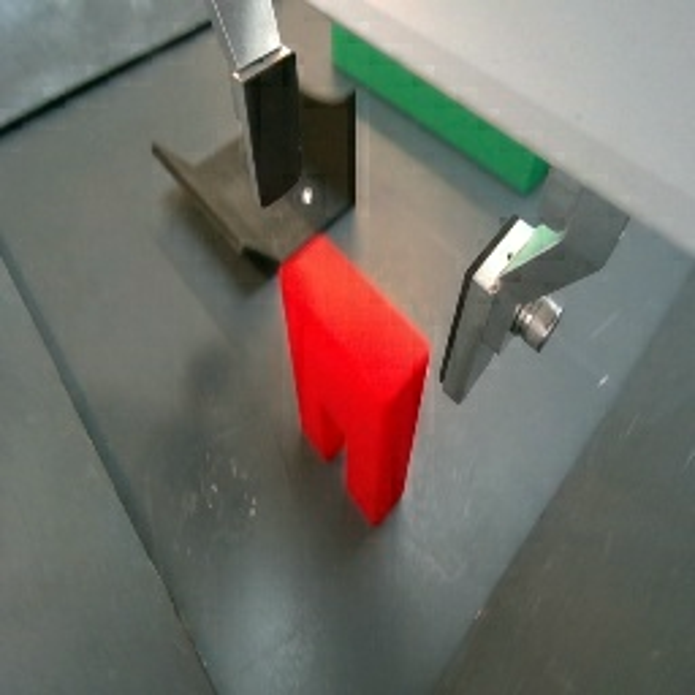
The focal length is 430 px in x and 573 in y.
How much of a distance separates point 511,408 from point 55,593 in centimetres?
24.4

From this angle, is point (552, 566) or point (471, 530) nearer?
point (552, 566)

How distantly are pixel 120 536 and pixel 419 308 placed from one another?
0.676 feet

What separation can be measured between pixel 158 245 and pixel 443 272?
21.8 centimetres

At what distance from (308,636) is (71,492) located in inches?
5.15

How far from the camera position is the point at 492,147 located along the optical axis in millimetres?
346

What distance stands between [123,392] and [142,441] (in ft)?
0.107

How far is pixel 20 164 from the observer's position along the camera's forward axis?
0.380 meters

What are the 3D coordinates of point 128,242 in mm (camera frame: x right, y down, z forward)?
(-165, -61, 330)

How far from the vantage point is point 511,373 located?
268 millimetres

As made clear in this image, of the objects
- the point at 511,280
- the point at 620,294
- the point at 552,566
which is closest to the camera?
the point at 511,280

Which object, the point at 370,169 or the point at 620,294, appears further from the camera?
the point at 370,169

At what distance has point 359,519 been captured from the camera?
0.754 feet

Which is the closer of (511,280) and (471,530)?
(511,280)

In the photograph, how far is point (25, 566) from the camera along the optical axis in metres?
0.179

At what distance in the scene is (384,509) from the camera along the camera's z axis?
8.60 inches

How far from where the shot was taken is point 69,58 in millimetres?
421

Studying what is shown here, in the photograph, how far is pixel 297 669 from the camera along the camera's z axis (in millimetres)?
199

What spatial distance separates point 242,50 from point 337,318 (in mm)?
74

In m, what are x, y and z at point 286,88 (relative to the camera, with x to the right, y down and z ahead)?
(-0.018, -0.065, 0.140)

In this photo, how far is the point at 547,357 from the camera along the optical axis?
272mm

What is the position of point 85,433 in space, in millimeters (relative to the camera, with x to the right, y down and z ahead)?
(-147, 37, 243)

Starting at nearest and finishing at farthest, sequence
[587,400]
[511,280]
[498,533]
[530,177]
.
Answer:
[511,280], [498,533], [587,400], [530,177]
